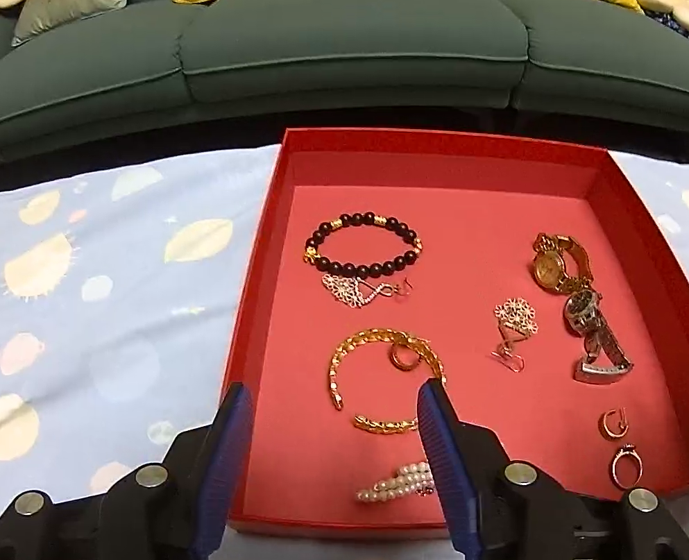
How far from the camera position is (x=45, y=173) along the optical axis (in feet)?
3.162

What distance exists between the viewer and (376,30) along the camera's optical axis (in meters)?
0.719

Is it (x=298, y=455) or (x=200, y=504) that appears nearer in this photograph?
(x=200, y=504)

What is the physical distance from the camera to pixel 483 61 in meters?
0.748

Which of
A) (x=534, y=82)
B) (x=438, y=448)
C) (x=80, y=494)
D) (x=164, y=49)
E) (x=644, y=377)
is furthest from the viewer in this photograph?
(x=534, y=82)

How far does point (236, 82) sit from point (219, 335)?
688mm

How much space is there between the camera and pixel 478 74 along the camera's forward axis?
77.4 centimetres

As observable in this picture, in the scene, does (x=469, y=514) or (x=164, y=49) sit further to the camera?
(x=164, y=49)

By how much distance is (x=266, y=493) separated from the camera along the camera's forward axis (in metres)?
0.174

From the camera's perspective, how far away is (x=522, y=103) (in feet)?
2.848

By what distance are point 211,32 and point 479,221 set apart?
0.717 meters

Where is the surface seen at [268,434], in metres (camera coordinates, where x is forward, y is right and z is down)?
(0.193, -0.036, 0.073)

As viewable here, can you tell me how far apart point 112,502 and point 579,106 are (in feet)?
3.484

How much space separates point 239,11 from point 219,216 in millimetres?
704

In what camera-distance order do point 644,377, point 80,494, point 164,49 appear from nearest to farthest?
point 80,494 → point 644,377 → point 164,49

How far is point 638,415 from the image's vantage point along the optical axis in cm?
18.8

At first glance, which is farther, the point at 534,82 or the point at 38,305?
the point at 534,82

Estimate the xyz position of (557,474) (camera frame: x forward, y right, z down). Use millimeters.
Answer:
(173, 103, 93)

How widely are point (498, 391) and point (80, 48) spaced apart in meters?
1.025

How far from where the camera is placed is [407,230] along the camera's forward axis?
0.904 ft

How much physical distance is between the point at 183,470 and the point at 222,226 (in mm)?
228

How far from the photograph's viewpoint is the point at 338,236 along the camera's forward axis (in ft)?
0.913

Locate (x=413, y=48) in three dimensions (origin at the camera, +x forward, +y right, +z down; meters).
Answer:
(0.728, 0.132, -0.441)
